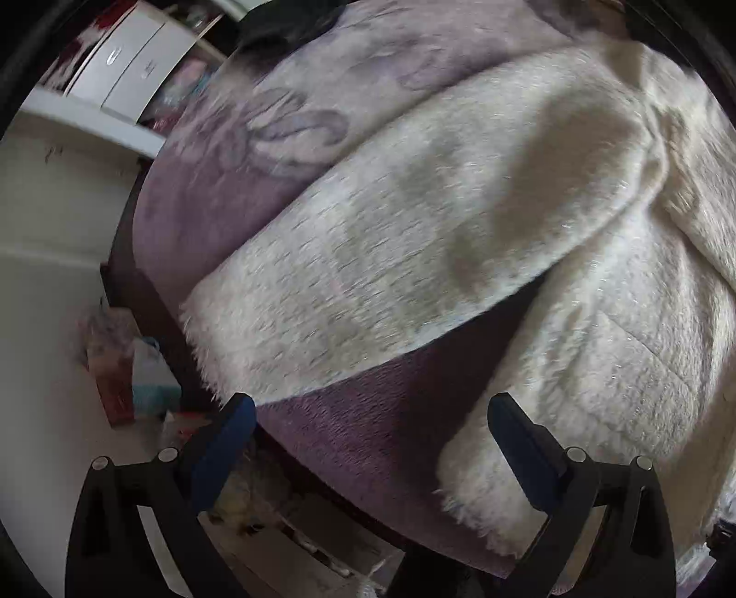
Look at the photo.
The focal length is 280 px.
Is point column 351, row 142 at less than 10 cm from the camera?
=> no
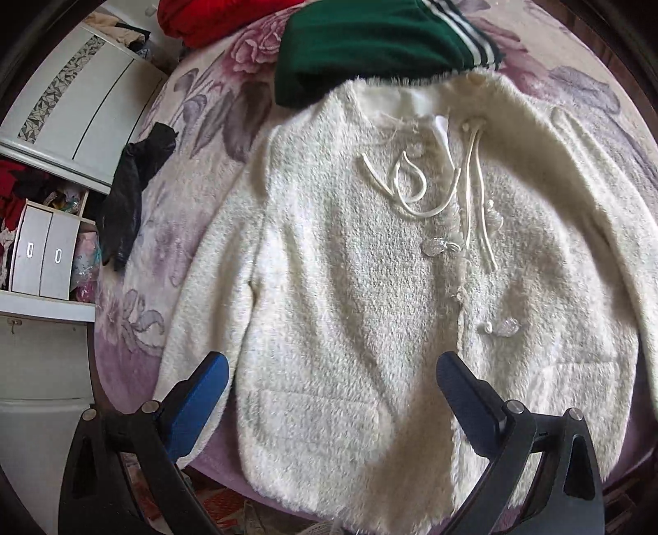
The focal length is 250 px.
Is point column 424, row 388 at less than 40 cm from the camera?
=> yes
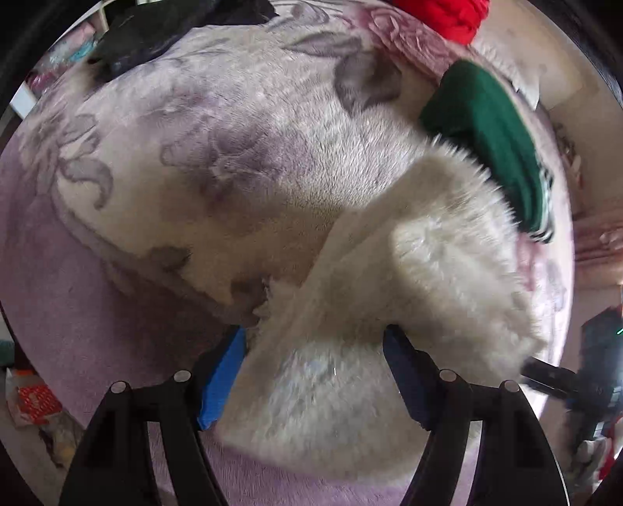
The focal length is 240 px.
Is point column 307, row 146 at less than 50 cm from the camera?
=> yes
